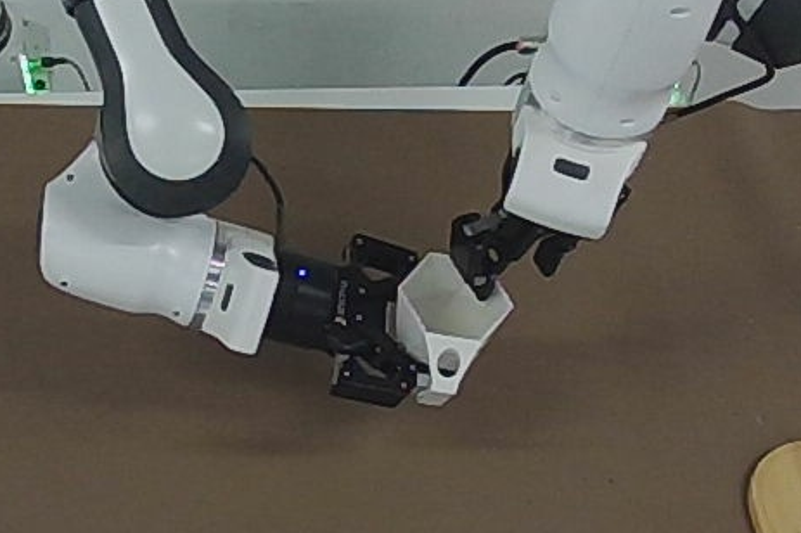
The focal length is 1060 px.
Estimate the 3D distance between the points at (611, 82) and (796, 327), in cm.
59.0
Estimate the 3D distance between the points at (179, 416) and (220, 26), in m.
1.115
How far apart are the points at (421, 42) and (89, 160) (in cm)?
129.5
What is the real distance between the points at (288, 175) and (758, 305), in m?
0.511
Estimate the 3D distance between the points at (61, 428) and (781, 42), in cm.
67.4
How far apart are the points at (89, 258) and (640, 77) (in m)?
0.397
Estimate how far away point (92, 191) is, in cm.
78.9
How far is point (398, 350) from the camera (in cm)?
84.4
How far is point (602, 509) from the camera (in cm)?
95.5
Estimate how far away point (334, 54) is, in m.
1.996
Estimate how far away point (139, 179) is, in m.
0.701
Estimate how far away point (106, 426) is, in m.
0.994
